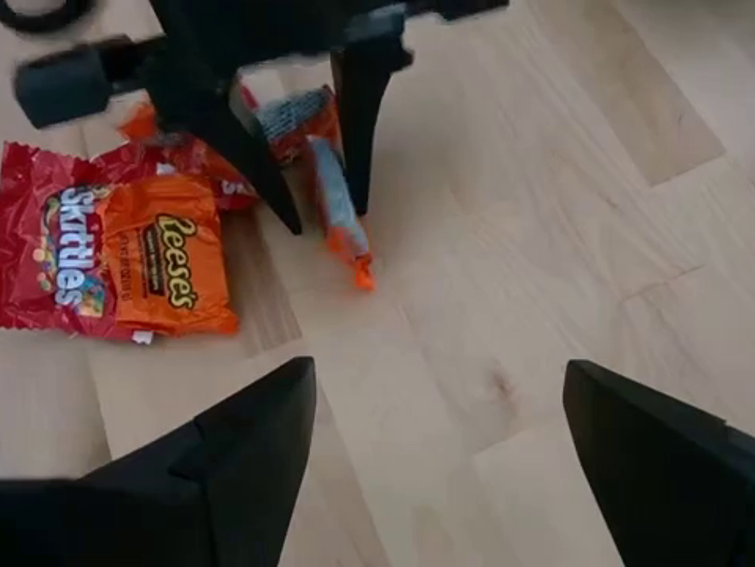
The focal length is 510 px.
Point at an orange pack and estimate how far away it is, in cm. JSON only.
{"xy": [164, 259], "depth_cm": 22.2}
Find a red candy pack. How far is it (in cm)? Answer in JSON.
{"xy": [44, 289], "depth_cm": 21.7}
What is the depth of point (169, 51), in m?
0.179
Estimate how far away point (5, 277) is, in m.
0.215
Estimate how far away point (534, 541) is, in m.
0.204
